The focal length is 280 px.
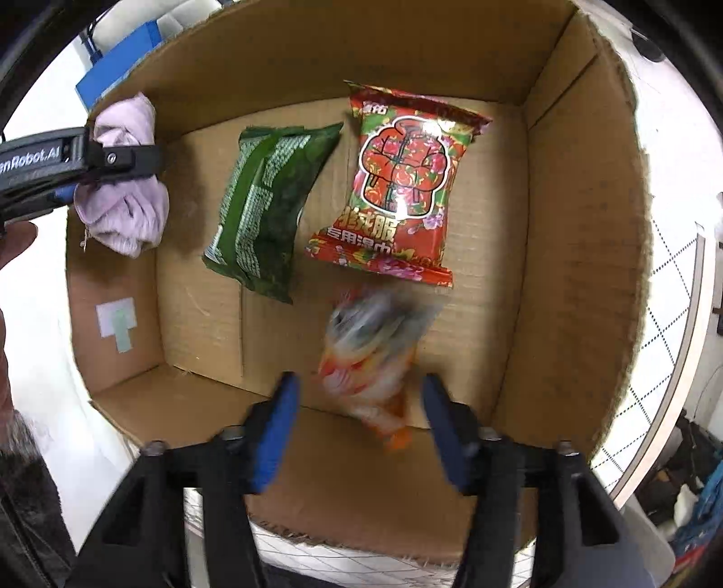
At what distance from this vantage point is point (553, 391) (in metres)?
0.102

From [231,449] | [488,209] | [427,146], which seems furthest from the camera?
[488,209]

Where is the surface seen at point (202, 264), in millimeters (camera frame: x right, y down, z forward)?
(-134, -36, 209)

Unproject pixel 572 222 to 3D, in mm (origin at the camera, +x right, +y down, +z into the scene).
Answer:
(95, -37, 93)

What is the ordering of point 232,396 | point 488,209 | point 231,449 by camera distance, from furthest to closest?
point 232,396, point 488,209, point 231,449

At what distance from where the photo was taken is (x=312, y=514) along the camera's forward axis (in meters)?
0.112

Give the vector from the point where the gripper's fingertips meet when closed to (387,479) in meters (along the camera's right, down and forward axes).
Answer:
(0.015, 0.064, 0.011)

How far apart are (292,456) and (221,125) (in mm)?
258

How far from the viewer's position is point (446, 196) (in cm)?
13.2

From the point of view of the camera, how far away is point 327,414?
0.661 ft

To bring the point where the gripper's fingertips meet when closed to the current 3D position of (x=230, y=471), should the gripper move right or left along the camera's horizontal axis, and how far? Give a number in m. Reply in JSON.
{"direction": "left", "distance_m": 0.036}

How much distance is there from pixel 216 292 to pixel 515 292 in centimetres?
22.3

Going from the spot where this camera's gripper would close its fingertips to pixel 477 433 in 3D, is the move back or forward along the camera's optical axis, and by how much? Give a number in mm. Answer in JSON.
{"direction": "back", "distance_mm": 52}

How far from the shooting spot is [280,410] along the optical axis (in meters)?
0.093

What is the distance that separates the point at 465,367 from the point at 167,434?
21.7 cm

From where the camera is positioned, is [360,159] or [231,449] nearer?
[231,449]

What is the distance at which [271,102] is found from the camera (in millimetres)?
157

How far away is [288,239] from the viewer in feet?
0.567

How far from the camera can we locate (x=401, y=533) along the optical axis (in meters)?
0.101

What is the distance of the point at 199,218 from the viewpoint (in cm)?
20.0

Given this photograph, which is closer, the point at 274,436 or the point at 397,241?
the point at 274,436

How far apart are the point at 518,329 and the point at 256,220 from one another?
172 mm

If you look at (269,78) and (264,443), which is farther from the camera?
(269,78)

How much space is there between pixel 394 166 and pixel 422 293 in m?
0.078

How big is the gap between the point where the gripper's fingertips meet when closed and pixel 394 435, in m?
0.068

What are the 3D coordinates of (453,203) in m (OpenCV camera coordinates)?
(0.057, -0.062, 0.154)

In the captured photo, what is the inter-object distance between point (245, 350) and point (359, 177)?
16.0 cm
